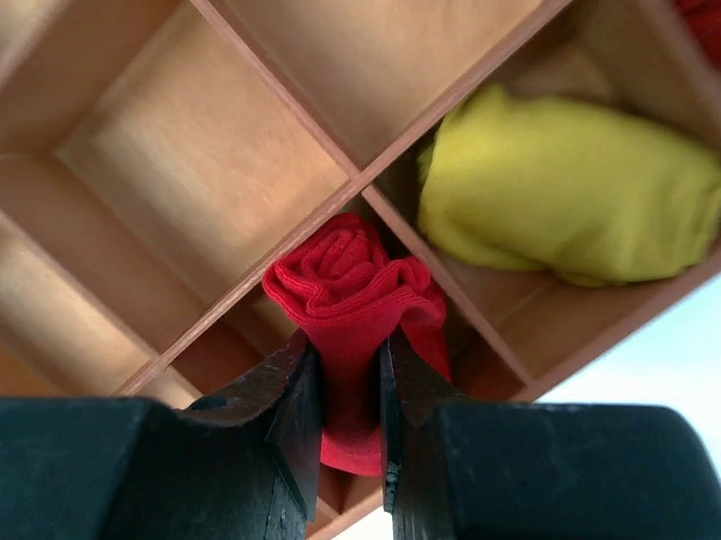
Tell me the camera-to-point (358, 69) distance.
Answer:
15 cm
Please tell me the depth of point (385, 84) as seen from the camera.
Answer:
15 cm
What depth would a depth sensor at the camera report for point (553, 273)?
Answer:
17 cm
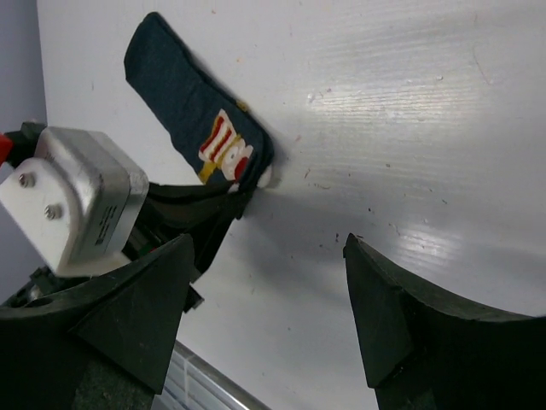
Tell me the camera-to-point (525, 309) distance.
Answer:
17 cm
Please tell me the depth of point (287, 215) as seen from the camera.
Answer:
27 cm
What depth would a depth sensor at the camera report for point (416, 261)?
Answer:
21 cm
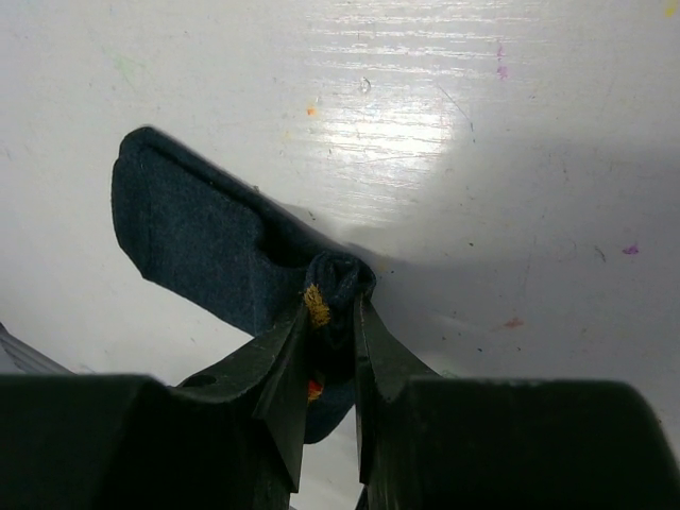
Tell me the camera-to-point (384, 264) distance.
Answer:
15 cm
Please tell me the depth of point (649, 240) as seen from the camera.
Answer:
10 cm
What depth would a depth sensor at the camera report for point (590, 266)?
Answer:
11 cm
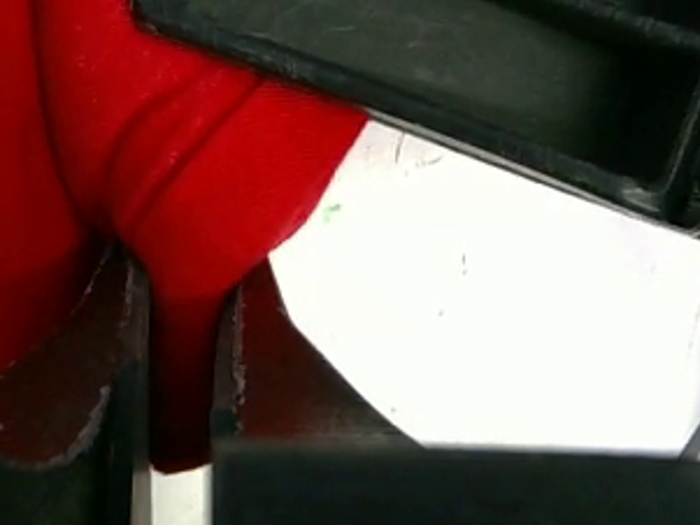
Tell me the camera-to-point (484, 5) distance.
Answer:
13 cm
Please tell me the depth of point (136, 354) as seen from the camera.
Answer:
10 cm
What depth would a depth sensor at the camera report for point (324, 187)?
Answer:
14 cm
